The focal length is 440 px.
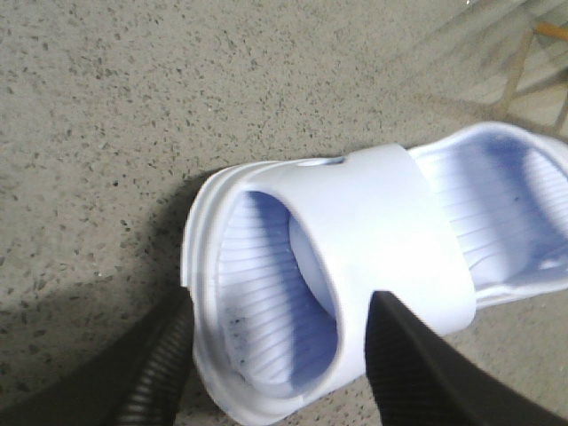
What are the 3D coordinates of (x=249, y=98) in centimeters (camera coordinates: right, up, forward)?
(-1.8, 5.1, 23.1)

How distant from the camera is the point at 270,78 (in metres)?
0.25

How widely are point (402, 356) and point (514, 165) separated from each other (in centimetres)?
20.1

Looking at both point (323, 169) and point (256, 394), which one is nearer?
point (256, 394)

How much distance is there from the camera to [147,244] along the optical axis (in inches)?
6.50

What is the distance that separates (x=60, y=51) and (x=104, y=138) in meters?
0.04

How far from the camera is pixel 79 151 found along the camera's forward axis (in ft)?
0.53

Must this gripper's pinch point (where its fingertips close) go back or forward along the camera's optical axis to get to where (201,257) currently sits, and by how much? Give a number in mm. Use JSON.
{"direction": "forward", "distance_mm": 32}

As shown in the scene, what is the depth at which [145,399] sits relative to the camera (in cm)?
7.6

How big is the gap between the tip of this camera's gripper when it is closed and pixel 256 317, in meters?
0.04

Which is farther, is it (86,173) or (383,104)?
(383,104)

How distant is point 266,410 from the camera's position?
0.468 ft

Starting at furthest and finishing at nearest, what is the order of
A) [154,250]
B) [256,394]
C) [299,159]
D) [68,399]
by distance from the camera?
[299,159] → [154,250] → [256,394] → [68,399]

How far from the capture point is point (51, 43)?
0.17 meters

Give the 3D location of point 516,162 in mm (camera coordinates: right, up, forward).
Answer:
(132, 19, 252)

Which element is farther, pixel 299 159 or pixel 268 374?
pixel 299 159

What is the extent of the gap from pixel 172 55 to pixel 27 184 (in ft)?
0.30

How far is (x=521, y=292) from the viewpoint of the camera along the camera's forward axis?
23.1cm

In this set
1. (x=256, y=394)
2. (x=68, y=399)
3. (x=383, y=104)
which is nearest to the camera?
(x=68, y=399)

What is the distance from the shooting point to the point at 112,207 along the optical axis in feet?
0.53

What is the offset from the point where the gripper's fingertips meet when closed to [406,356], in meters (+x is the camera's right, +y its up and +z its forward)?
(0.025, 0.001, -0.029)

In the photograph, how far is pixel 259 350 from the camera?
0.501ft

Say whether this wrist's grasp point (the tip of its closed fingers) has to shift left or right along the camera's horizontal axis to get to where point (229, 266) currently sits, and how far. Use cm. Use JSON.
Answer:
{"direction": "left", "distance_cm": 1.9}

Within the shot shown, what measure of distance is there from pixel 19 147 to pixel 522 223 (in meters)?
0.25

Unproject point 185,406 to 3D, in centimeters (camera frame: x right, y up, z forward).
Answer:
(-3.4, -7.3, 15.4)

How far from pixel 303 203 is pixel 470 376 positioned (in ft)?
0.31
